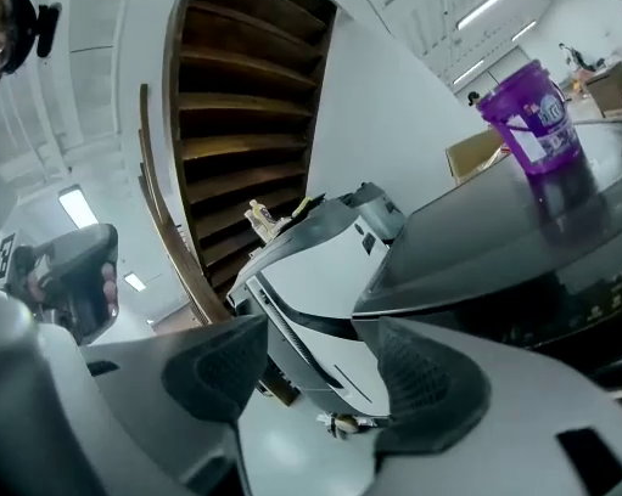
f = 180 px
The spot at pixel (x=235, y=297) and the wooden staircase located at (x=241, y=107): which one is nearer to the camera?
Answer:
The spot at pixel (x=235, y=297).
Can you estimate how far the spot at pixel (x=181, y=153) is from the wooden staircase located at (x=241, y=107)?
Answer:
47.2cm.
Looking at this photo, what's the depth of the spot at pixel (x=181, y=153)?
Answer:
83.4cm.
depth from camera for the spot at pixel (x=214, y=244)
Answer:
146.9cm.
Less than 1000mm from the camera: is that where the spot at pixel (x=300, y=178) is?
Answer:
No.
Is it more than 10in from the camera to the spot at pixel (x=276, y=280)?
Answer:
Yes.
